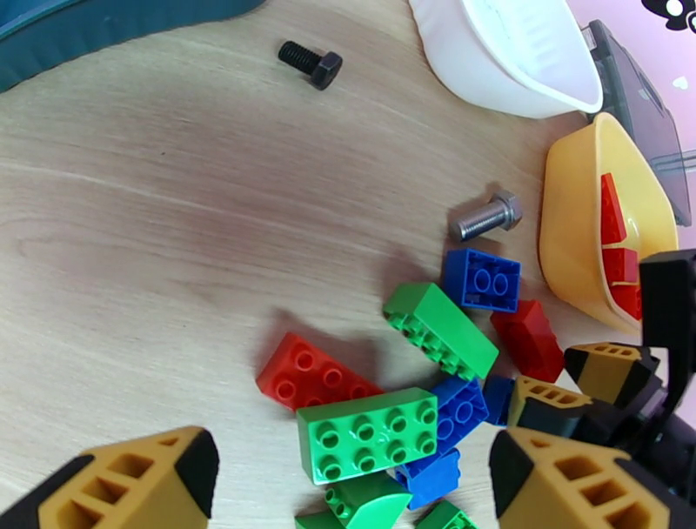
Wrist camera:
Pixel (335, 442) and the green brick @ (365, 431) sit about 1.5 cm from each other.
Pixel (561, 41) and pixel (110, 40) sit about 34.7 cm from each other.
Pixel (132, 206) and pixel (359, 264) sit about 12.1 cm from each other.
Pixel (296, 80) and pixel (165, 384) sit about 17.3 cm from each other.
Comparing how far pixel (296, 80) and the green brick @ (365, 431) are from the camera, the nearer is the green brick @ (365, 431).
